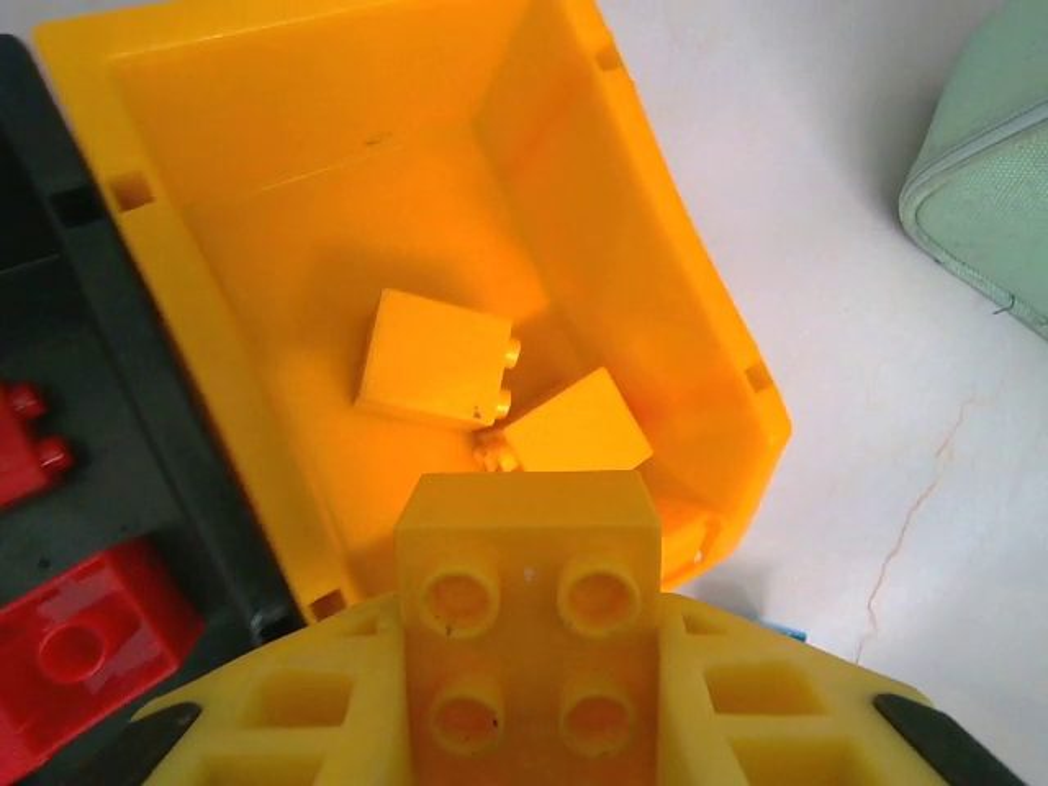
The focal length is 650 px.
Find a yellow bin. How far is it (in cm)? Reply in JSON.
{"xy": [672, 295], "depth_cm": 16.9}
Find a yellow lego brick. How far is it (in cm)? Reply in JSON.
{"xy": [528, 608], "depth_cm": 7.6}
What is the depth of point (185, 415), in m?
0.119
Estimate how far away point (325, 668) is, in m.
0.071
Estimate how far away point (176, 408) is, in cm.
11.9
